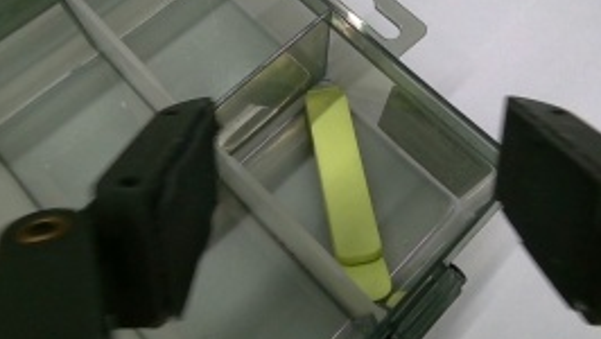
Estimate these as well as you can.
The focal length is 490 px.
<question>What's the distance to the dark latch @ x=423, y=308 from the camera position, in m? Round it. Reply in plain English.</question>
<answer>The z-distance from the camera to the dark latch @ x=423, y=308 is 0.11 meters.</answer>
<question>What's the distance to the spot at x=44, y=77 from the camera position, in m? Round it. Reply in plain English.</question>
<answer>The z-distance from the camera to the spot at x=44, y=77 is 0.17 meters.</answer>
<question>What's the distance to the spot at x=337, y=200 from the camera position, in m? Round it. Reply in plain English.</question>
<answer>The z-distance from the camera to the spot at x=337, y=200 is 0.14 meters.</answer>
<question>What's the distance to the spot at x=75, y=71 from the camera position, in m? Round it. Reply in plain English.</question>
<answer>The z-distance from the camera to the spot at x=75, y=71 is 0.17 meters.</answer>
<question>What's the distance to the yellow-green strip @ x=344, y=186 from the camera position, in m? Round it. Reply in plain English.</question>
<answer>The z-distance from the camera to the yellow-green strip @ x=344, y=186 is 0.15 meters.</answer>
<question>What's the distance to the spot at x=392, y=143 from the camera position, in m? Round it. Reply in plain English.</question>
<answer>The z-distance from the camera to the spot at x=392, y=143 is 0.16 meters.</answer>
